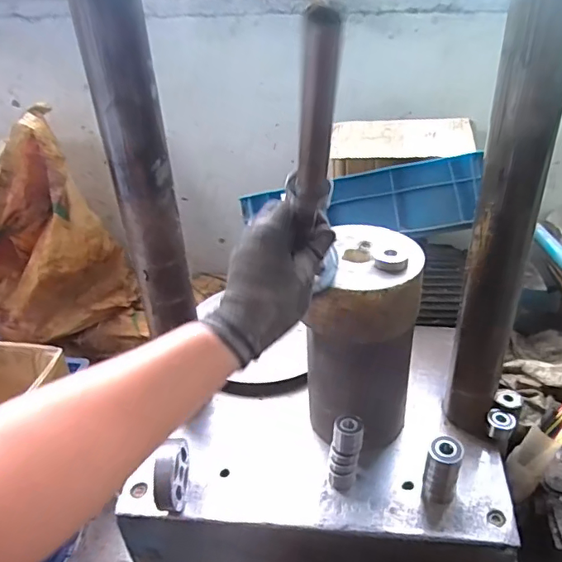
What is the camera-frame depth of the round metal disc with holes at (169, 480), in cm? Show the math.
Edge pixels: (172, 438), (169, 513)
Physical size across the line of sight ≈ 8.6 cm
Size in pixels = sqrt((172 - 169)^2 + (513 - 438)^2) = 75 px
Focal length ≈ 510 px
Distance = focal length * physical size / size in pixels = 510 * 8.6 / 75 = 58.5 cm
